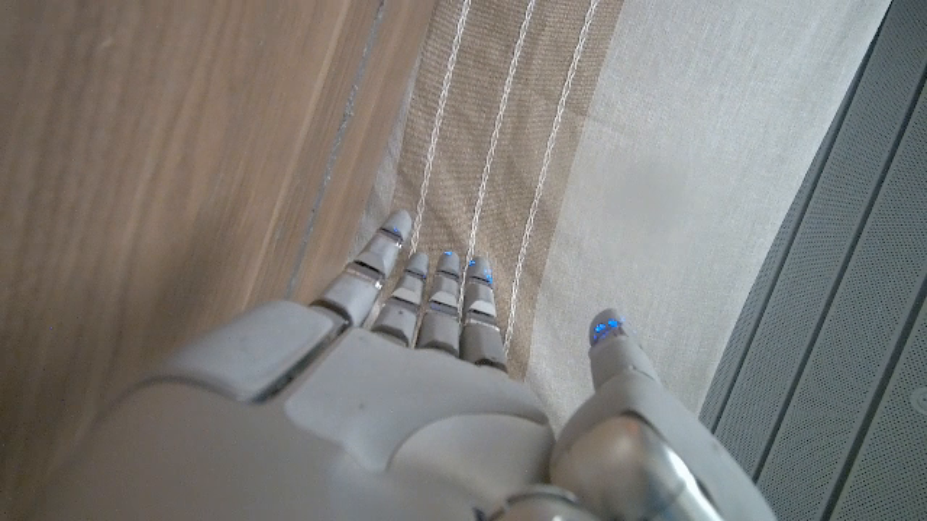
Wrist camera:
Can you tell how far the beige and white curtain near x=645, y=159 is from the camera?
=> 24.9 inches.
